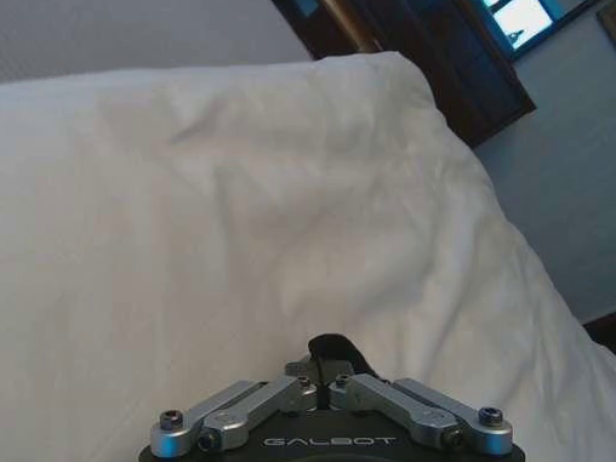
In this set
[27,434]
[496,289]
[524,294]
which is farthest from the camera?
[524,294]

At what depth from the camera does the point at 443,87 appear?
105.43 inches

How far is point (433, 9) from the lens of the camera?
8.426 feet

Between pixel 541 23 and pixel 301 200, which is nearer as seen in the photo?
pixel 301 200

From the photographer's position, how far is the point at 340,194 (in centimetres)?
37.4

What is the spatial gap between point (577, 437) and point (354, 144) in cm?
48.9

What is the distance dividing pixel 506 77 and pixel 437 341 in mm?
2526

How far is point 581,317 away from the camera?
3369 mm

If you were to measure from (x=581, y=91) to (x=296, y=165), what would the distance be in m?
3.165

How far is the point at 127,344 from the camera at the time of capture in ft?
0.464

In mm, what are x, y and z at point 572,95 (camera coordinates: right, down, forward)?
(1577, -807, 2949)

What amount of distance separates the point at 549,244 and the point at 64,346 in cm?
357.8

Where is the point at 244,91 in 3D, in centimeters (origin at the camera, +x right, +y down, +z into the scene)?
(-4.2, -9.1, 31.7)

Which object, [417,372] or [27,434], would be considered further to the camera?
[417,372]

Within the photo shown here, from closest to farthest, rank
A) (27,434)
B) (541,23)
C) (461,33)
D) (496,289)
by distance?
(27,434) → (496,289) → (461,33) → (541,23)

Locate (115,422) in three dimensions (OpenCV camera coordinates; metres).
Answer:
(-0.053, 0.053, 0.127)

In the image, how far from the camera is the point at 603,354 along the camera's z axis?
1362 millimetres

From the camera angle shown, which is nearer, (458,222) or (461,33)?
(458,222)

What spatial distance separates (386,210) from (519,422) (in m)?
0.239

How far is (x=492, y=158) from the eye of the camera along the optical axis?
319.2 centimetres

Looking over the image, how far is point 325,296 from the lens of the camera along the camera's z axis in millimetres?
289

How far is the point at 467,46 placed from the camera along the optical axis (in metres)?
2.584

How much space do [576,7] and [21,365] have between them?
3341 mm
